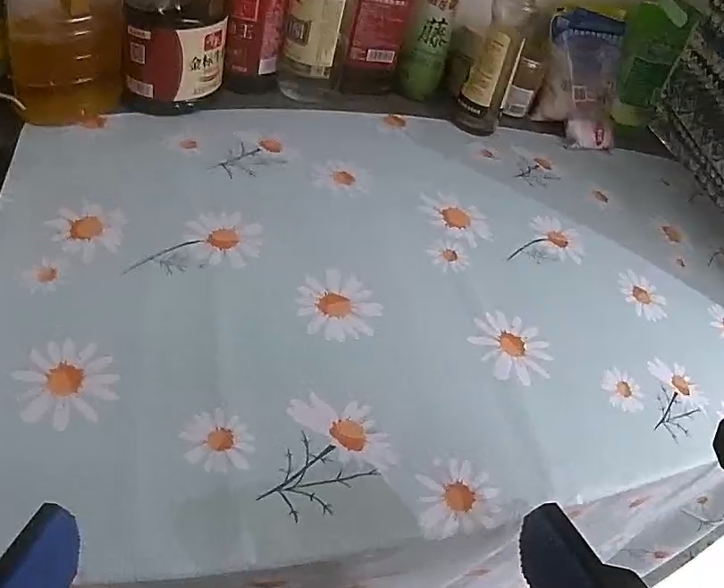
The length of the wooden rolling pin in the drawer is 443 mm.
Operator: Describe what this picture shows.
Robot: A surface covered with a floral cloth has a row of bottles and other containers along its back edge, with dark gripper parts visible at the bottom of the view.
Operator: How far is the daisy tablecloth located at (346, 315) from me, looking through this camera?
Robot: 37.8 cm.
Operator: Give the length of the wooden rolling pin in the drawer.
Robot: 443 mm
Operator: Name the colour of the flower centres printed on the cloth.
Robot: Orange
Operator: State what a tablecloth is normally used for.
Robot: It is used to cover and protect a table.
